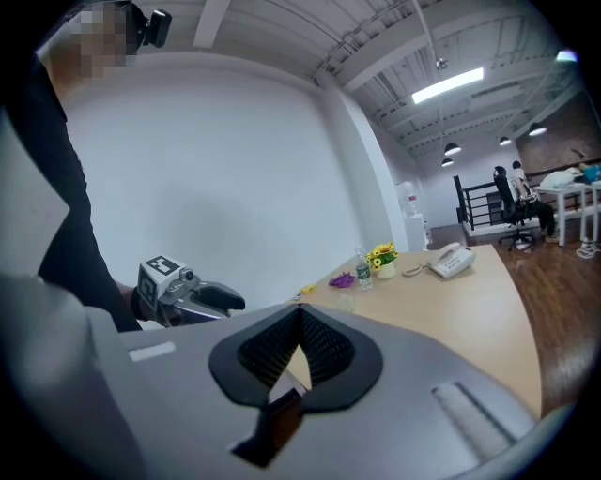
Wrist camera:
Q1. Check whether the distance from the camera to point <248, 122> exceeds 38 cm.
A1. Yes.

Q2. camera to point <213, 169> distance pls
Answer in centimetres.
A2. About 64.6 cm.

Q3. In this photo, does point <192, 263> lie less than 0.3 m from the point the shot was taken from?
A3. No.

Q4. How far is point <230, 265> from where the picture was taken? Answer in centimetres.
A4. The camera is 65.4 cm from point <230, 265>.

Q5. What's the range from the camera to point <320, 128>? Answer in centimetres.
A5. 120.4 cm from the camera.

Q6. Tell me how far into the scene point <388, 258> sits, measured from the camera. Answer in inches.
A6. Depth: 26.1 in.

